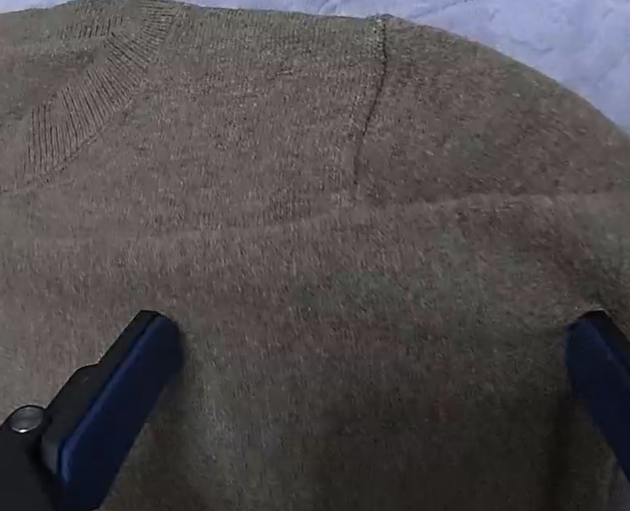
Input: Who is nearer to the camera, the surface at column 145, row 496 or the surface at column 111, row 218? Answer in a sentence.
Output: I'd say the surface at column 145, row 496.
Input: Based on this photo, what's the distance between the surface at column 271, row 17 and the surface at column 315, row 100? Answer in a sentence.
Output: They're about 3.5 cm apart.
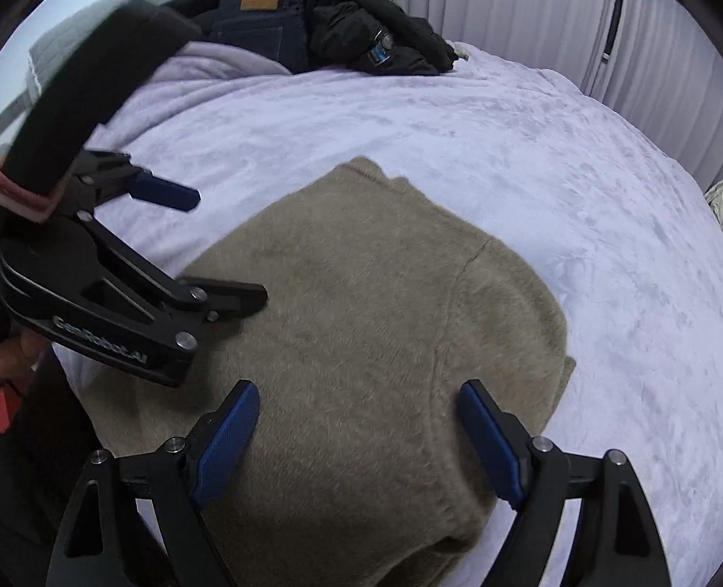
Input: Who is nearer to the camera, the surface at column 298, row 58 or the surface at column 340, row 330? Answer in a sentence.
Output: I'd say the surface at column 340, row 330.
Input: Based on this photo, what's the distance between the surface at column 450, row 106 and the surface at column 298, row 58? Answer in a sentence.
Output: They're about 39.9 cm apart.
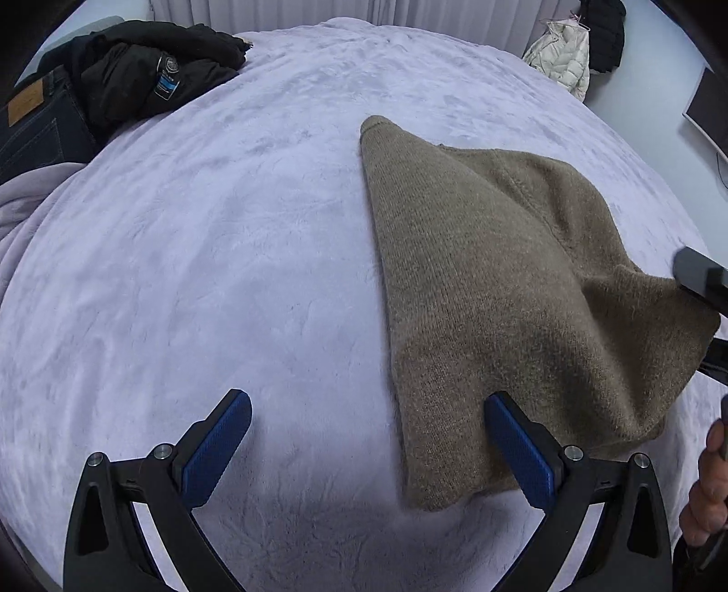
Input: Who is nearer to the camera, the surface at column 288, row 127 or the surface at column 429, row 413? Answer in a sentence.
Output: I'd say the surface at column 429, row 413.
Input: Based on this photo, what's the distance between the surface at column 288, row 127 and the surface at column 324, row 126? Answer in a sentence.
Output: They're about 4.1 cm apart.
